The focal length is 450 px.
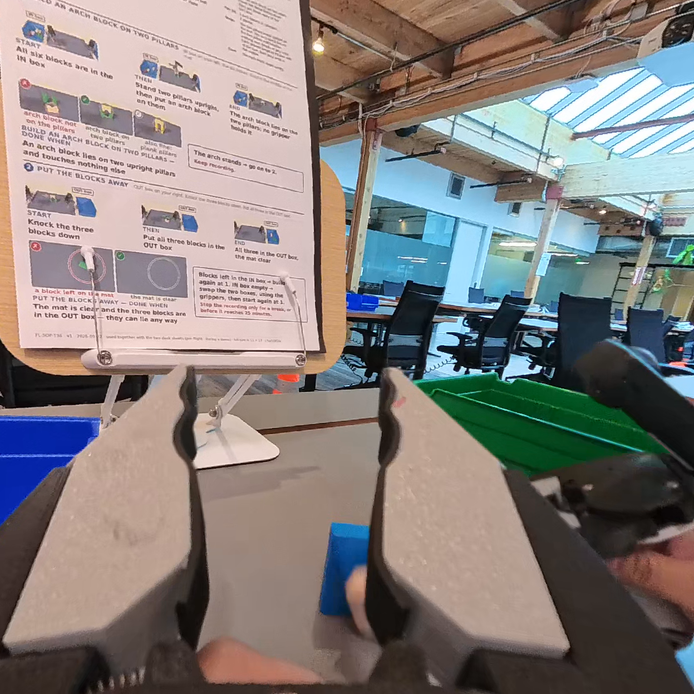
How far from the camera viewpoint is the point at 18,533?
6.6cm

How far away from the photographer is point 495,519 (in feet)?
0.27

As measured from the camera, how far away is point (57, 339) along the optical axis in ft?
1.10

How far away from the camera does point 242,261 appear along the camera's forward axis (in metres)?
0.45

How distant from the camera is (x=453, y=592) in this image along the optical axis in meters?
0.07

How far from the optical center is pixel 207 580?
0.08 m

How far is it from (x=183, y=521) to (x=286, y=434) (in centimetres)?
53.7

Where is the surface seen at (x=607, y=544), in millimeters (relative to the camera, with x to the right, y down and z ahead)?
(139, 109, 251)

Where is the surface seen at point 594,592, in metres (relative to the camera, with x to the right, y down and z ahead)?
(0.037, 0.038, 0.069)

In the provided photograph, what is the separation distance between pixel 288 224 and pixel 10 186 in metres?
0.25

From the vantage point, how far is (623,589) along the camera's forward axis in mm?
70

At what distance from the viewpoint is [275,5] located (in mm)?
517

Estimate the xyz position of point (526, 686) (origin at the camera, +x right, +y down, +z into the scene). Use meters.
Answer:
(0.022, 0.043, 0.055)

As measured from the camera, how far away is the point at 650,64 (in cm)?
374.5
